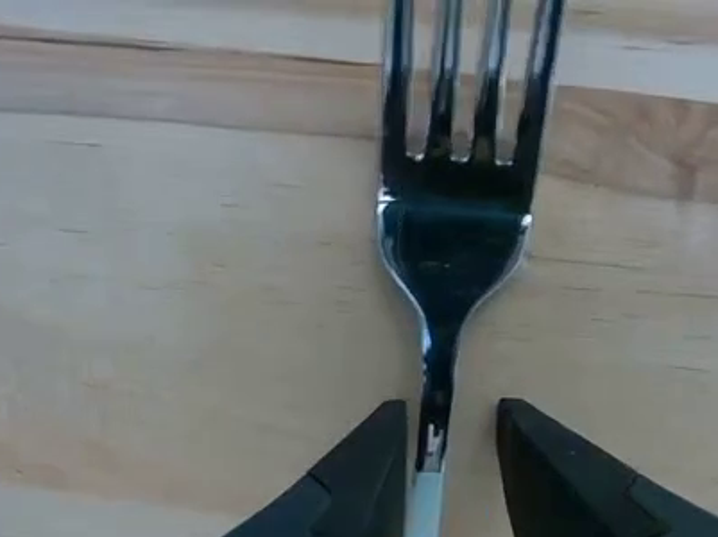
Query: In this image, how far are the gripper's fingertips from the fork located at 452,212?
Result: 41 mm.
